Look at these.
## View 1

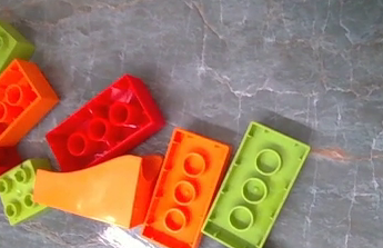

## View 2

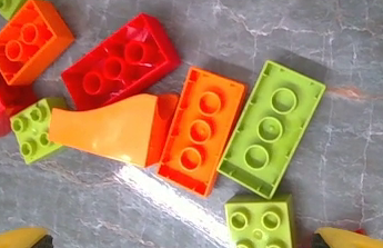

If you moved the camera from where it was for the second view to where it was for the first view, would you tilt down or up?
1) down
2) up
2) up
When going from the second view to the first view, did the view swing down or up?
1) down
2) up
2) up
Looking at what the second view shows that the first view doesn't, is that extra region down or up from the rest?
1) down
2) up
1) down
